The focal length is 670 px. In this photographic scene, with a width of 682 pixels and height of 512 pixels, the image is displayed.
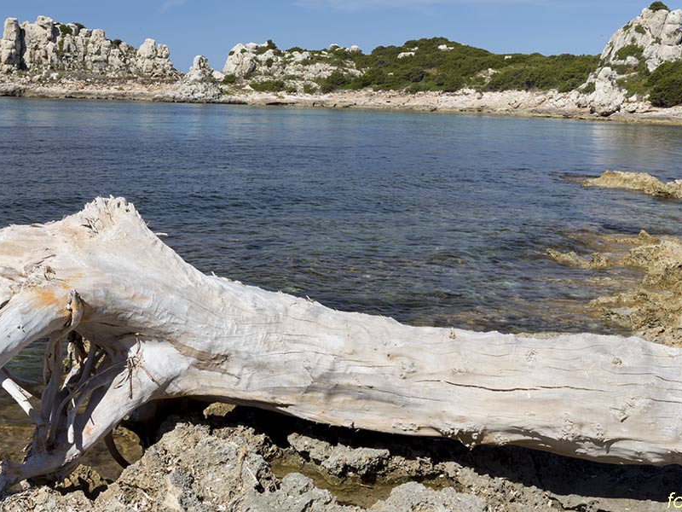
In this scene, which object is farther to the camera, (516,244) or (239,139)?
(239,139)

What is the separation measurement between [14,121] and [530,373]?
5345cm

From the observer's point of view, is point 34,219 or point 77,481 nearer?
point 77,481

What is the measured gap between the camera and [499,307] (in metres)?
10.1

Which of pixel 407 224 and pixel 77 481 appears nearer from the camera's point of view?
pixel 77 481

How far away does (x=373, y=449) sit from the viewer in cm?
482

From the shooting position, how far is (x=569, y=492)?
462 cm

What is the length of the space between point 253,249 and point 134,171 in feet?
45.3

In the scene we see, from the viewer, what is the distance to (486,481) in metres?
4.64

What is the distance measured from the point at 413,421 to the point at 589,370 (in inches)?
49.7

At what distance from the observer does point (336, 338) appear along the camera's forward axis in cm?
487

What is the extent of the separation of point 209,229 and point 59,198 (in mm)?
5876

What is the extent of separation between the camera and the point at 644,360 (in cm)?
453

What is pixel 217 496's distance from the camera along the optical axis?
4.29m

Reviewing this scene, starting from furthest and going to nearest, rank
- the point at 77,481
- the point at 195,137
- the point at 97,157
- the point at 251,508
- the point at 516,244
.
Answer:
1. the point at 195,137
2. the point at 97,157
3. the point at 516,244
4. the point at 77,481
5. the point at 251,508

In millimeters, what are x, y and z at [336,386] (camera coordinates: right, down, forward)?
(-31, 929, 4745)

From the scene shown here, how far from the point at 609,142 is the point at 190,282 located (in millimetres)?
48057

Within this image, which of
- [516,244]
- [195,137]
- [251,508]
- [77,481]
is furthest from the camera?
[195,137]

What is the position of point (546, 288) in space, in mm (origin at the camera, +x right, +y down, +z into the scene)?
(3472, 542, 11144)

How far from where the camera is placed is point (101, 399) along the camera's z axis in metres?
4.53

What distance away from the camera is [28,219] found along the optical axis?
52.1ft

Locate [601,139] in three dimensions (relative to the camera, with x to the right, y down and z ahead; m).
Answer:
(20.14, -9.00, 50.69)

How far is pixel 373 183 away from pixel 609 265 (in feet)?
43.9
